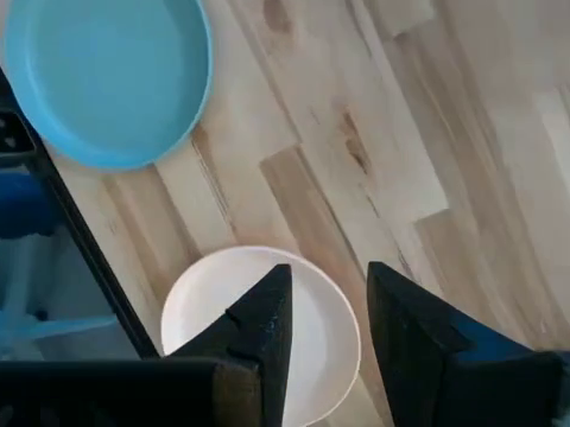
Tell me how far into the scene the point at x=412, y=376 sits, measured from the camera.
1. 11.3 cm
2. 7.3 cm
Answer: 2. 7.3 cm
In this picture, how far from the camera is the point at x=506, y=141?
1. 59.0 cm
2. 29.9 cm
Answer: 2. 29.9 cm
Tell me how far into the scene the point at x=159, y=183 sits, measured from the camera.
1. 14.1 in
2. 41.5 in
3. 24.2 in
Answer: 1. 14.1 in
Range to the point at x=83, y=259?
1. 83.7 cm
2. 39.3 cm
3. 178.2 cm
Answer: 2. 39.3 cm
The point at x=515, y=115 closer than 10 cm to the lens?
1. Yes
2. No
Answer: 2. No
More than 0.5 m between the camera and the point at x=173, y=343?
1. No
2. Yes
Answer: 1. No
